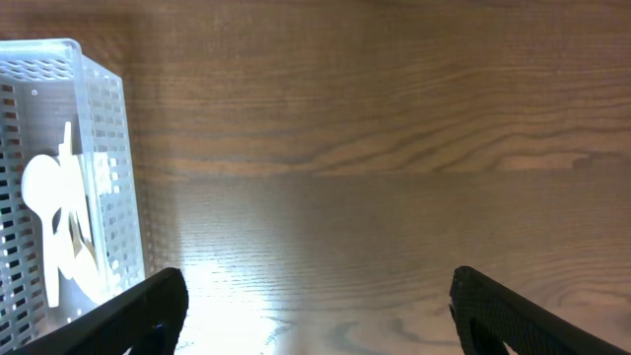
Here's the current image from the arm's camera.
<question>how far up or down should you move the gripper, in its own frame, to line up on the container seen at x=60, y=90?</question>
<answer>0.6 inches up</answer>
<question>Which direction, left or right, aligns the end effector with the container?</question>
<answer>left</answer>
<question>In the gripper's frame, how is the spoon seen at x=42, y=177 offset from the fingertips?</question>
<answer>11.3 inches to the left, 2.8 inches down, 9.1 inches forward</answer>
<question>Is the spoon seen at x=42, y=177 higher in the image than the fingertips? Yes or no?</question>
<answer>yes</answer>
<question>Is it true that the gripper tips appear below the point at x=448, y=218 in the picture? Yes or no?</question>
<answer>yes</answer>
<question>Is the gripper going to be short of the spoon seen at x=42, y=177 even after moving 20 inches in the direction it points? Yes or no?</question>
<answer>no</answer>
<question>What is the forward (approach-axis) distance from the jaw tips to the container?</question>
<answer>approximately 10.7 inches</answer>
